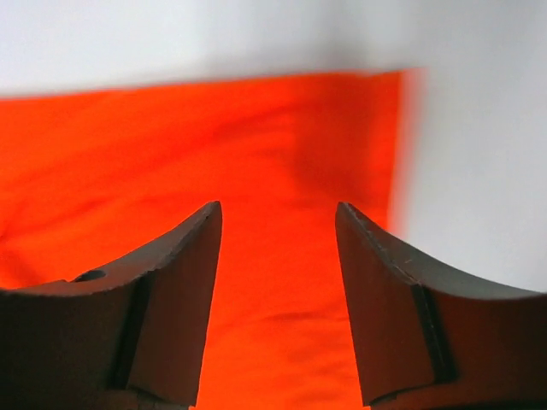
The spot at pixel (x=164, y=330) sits 79 mm from the camera.
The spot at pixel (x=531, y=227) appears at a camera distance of 216 mm.
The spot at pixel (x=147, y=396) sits 74 mm from the camera.
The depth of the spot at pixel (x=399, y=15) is 202 mm.
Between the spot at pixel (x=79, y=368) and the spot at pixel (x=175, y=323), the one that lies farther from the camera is the spot at pixel (x=175, y=323).
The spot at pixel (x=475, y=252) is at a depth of 223 mm.
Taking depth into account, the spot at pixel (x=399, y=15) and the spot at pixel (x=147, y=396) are 236 mm apart.
